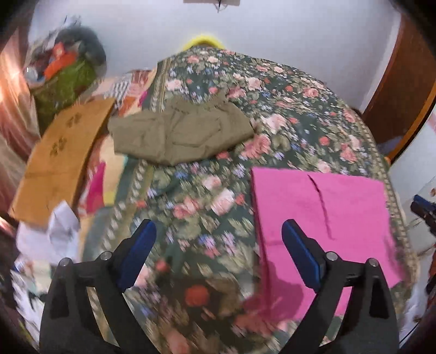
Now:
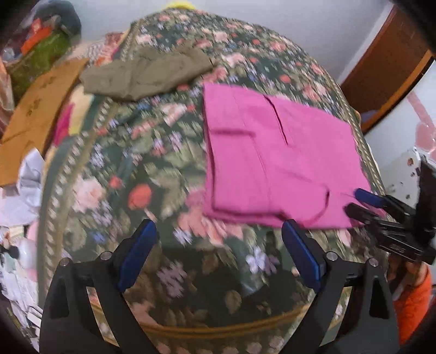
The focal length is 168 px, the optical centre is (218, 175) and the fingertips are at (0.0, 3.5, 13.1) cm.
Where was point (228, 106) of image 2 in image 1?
[279, 202]
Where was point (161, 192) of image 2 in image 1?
[219, 295]
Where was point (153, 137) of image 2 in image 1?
[201, 226]
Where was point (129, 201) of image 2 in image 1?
[186, 298]
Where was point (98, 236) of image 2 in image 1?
[147, 310]
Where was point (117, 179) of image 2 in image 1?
[165, 264]
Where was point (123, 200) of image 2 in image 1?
[178, 294]
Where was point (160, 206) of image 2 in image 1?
[219, 308]
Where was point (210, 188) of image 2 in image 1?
[265, 294]
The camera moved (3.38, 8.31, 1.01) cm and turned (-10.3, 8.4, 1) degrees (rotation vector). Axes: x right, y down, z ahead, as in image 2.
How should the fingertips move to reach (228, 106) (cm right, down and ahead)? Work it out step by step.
In image 1: (279, 202)
Lens distortion: too large to triangulate
Estimated depth: about 20.3 cm
Right of the camera: about 1.2 cm
Down from the camera: about -8.8 cm
From the fingertips = (right, down, depth) - fingertips = (1.2, -8.8, 20.3) - (0.0, 3.5, 13.1) = (1.2, -12.3, 7.2) cm
Between the fingers? no
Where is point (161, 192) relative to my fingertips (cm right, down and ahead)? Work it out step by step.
In image 1: (219, 295)
Lens distortion: too large to triangulate
Estimated depth: about 15.2 cm
Right of the camera: about -5.4 cm
Down from the camera: about 1.6 cm
From the fingertips = (right, down, depth) - fingertips = (-5.4, 1.6, 15.2) - (0.0, 3.5, 13.1) = (-5.4, -1.9, 2.1) cm
Between the fingers? no
